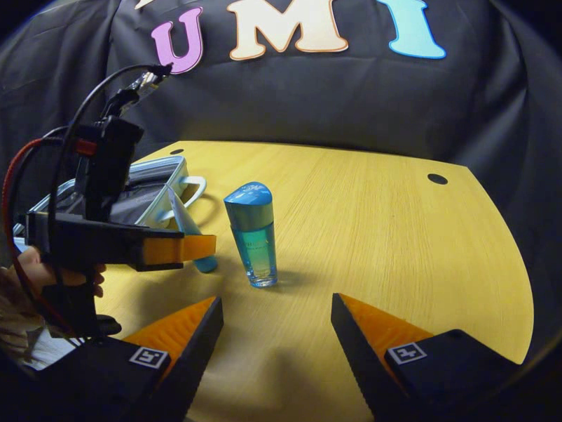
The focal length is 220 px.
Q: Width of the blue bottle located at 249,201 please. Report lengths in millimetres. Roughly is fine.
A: Maybe 40 mm.
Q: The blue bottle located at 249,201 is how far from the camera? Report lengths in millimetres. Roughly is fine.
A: The blue bottle located at 249,201 sits about 192 mm away.
